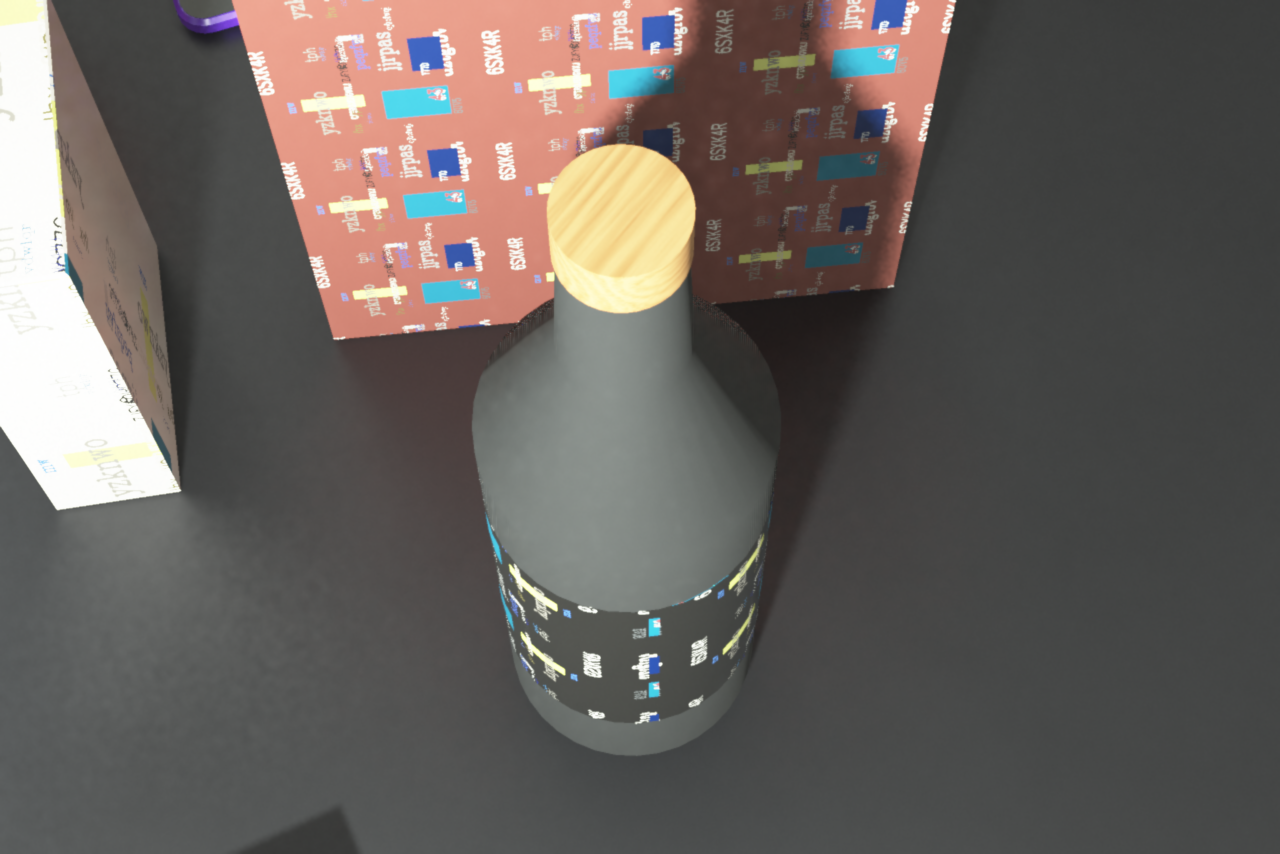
How far from the camera would you say the bottle at [627, 469] is, in m? Just the number.
0.565

I need to know which is nearer the camera, the spot at pixel [639, 272] or the spot at pixel [335, 233].
spot at pixel [639, 272]

Please tell me the depth of the spot at pixel [412, 154] as seen from the camera. Measure in m. Just the number.
0.700

Work out whether the spot at pixel [541, 243] or the spot at pixel [696, 386] is the more distant one.
spot at pixel [541, 243]

Find the depth of the spot at pixel [501, 555]. Measure in m. Just the number.
0.641

